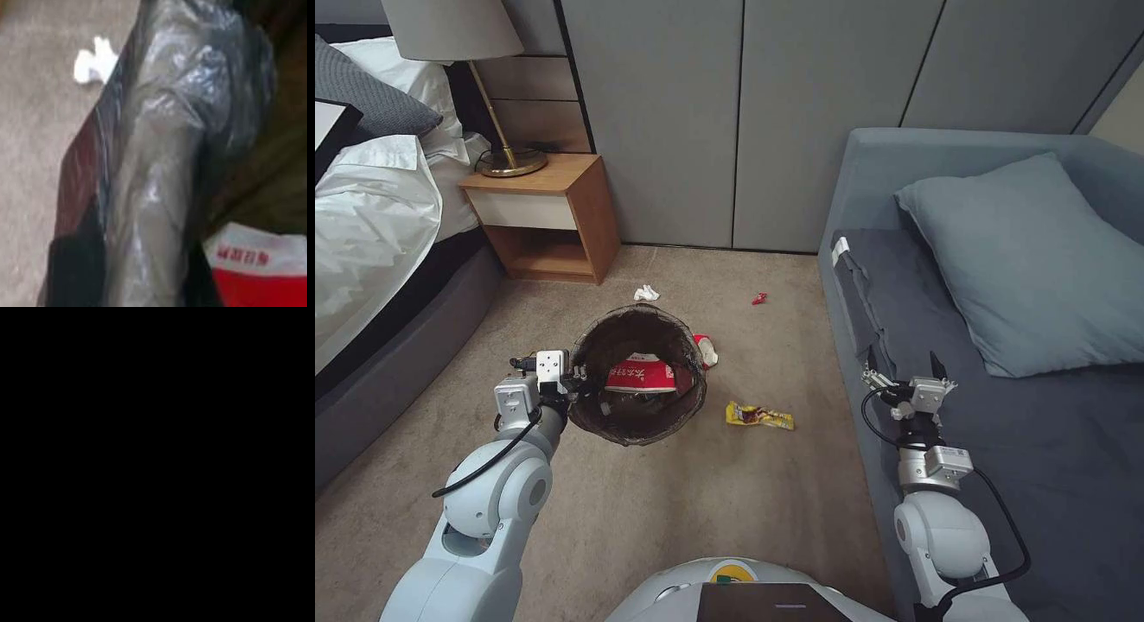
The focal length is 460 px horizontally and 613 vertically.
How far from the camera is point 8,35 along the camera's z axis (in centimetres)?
89.4

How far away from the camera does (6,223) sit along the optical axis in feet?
2.138

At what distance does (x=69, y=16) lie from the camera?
0.940 meters

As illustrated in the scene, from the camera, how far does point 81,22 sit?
3.049 feet

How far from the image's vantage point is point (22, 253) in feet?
2.041

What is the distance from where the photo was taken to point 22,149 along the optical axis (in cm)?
73.1

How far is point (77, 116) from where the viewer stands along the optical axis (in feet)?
2.551
